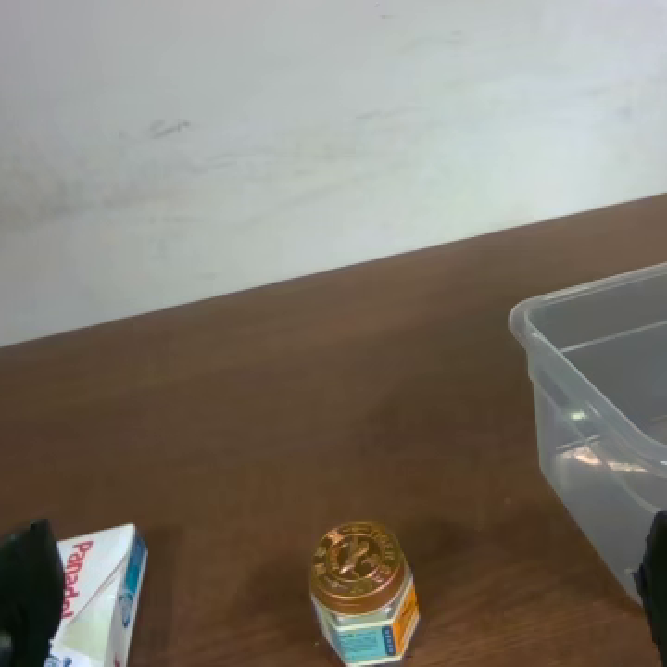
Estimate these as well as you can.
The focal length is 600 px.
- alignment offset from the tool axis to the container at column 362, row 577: Right: 2 mm and down: 117 mm.
